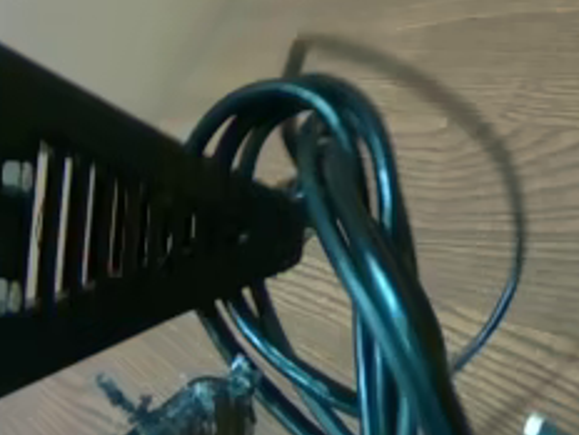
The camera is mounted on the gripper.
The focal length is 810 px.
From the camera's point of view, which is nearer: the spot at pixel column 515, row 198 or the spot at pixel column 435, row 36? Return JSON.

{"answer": "spot at pixel column 515, row 198"}

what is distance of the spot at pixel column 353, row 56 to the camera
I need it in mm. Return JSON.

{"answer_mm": 695}

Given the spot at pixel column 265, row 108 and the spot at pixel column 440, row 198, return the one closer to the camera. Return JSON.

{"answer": "spot at pixel column 265, row 108"}

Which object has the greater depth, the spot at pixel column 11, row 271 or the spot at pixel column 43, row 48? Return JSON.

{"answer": "spot at pixel column 43, row 48"}

